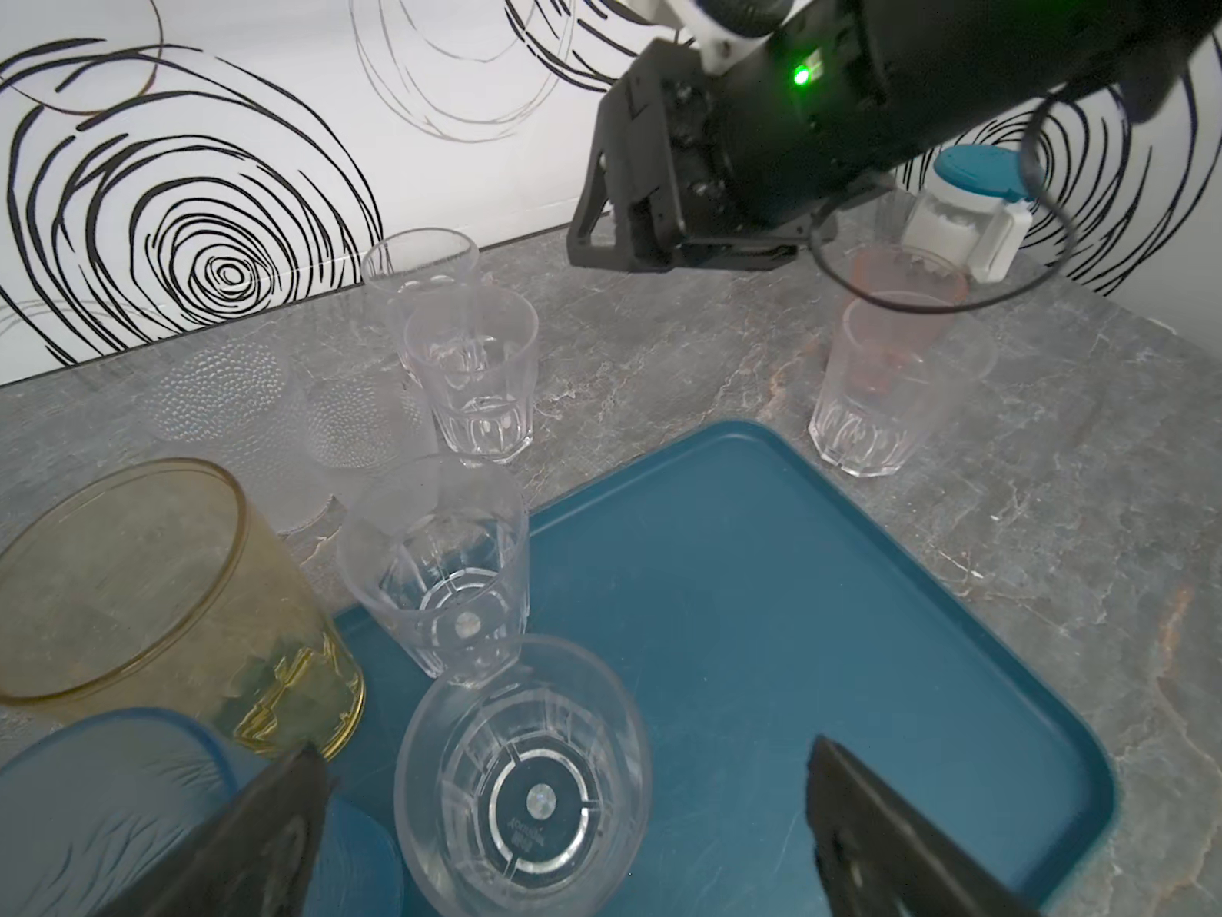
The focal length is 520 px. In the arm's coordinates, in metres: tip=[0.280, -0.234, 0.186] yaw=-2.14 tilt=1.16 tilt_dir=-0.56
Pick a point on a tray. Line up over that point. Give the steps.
Tray: at (769, 626)
Going straight down, the gripper lands at: (567, 863)
Offset right in the image ≈ 0.115 m
Offset up in the image ≈ 0.102 m
Image right, in the arm's axes = (cos(yaw), sin(yaw)) = (cos(-2.14), sin(-2.14)) = (-0.539, -0.842)
Image up, in the arm's axes = (-sin(yaw), cos(yaw)) = (0.842, -0.539)
Move = offset right × image right + offset up × image up = 0.115 × (-0.539, -0.842) + 0.102 × (0.842, -0.539) = (0.024, -0.152) m
New position = tip + move = (0.280, -0.234) + (0.024, -0.152) = (0.304, -0.386) m
Length of the move = √(0.024² + (-0.152)²) = 0.154 m
Lined up already (within 0.02 m)? 0.154 ≥ 0.02, so no
